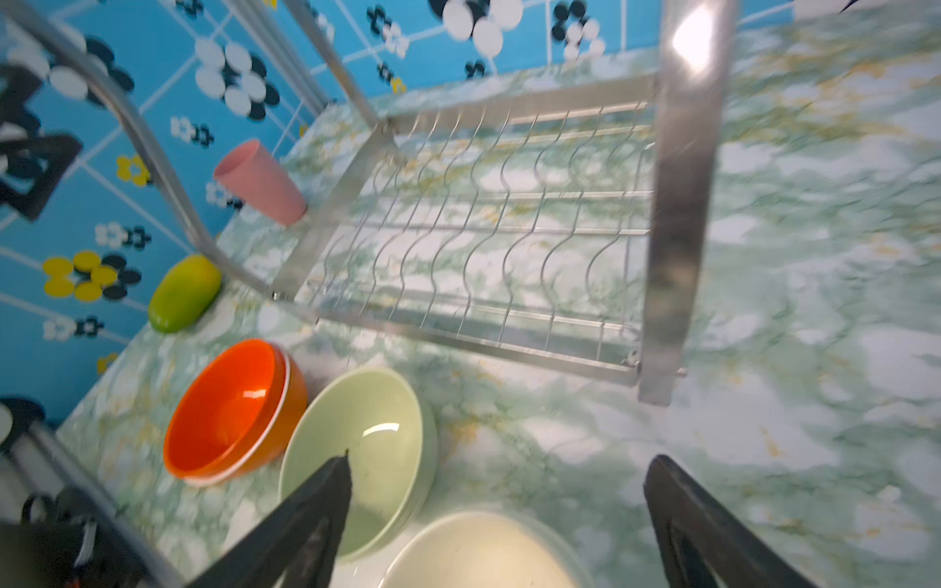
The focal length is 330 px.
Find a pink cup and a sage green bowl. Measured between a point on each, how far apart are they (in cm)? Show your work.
Pink cup: at (250, 172), depth ≈ 46.7 cm
Sage green bowl: at (367, 417), depth ≈ 28.2 cm
Difference in the image plane ≈ 35.0 cm
Depth difference = 46.7 - 28.2 = 18.5 cm
Straight-line distance = √(difference in the image plane² + depth difference²) = √(35.0² + 18.5²) = 39.6 cm
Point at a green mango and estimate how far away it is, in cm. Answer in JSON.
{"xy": [187, 288], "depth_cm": 47.3}
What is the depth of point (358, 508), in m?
0.257
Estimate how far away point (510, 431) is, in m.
0.262
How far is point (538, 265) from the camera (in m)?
0.333
